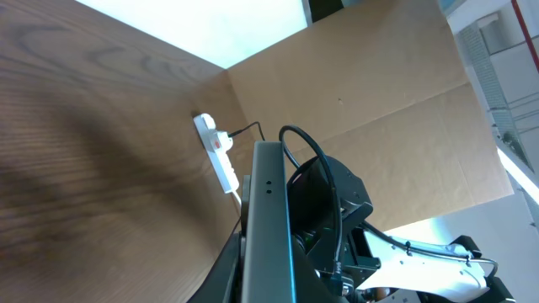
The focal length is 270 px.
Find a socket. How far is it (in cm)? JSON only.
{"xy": [217, 153], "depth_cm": 68.0}
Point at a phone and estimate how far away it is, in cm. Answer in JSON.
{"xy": [269, 209], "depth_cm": 8.7}
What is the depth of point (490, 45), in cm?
271.7
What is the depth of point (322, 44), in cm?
99.6
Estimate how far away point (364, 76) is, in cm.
97.0
